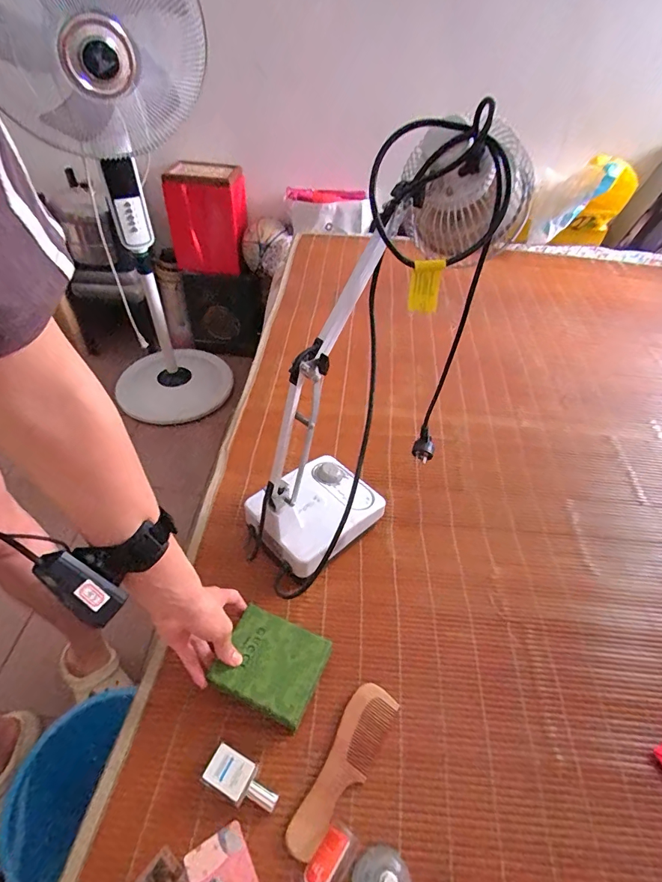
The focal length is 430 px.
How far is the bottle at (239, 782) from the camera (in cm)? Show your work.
Edge pixels: (209, 761), (276, 806)
True span ≈ 8.4 cm
Span in the image = sqrt((276 - 209)^2 + (806 - 761)^2) = 81 px
Depth = focal length * true span / span in the image = 430 * 8.4 / 81 = 44.6 cm
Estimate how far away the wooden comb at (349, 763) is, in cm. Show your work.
Edge pixels: (382, 688), (298, 861)
True span ≈ 20.9 cm
Span in the image = sqrt((382 - 298)^2 + (861 - 688)^2) = 192 px
Depth = focal length * true span / span in the image = 430 * 20.9 / 192 = 46.8 cm
